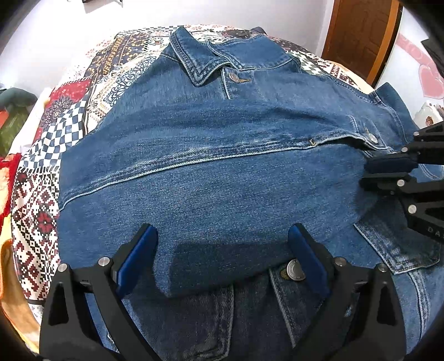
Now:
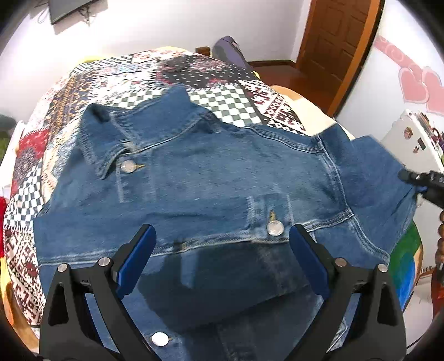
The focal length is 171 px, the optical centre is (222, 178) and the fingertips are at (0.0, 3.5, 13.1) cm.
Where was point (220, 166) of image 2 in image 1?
[314, 96]
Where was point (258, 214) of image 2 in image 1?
[359, 125]
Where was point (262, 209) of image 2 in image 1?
[360, 123]
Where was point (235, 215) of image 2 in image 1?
[343, 124]
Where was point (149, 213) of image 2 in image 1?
[271, 108]
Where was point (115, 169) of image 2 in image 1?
[218, 77]
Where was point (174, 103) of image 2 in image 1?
[265, 45]
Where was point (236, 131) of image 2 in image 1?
[318, 76]
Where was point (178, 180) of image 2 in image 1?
[285, 97]
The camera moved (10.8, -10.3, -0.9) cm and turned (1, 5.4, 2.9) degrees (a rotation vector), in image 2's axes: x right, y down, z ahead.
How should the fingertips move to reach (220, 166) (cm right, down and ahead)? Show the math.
Match in image 1: (314, 96)
Lens distortion: too large to triangulate
Depth ≈ 21.2 cm
Right of the camera = (x - centre x) * depth / focal length = (220 - 222) * 21.2 / 171 = -0.2 cm
Down from the camera = (y - centre y) * depth / focal length = (166 - 178) * 21.2 / 171 = -1.5 cm
Offset = (right, down, depth) - fingertips = (-0.2, -1.5, 21.2) - (0.0, 3.5, 13.1) = (-0.2, -5.0, 8.1) cm
Between the fingers? no
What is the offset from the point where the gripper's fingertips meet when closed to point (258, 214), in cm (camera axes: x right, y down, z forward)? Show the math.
Match in image 1: (359, 125)
Lens distortion: too large to triangulate
Depth ≈ 17.1 cm
Right of the camera = (x - centre x) * depth / focal length = (258 - 222) * 17.1 / 171 = 3.6 cm
Down from the camera = (y - centre y) * depth / focal length = (214 - 178) * 17.1 / 171 = 3.6 cm
Offset = (right, down, depth) - fingertips = (3.6, 3.6, 17.1) - (0.0, 3.5, 13.1) = (3.6, 0.1, 4.0) cm
Between the fingers? no
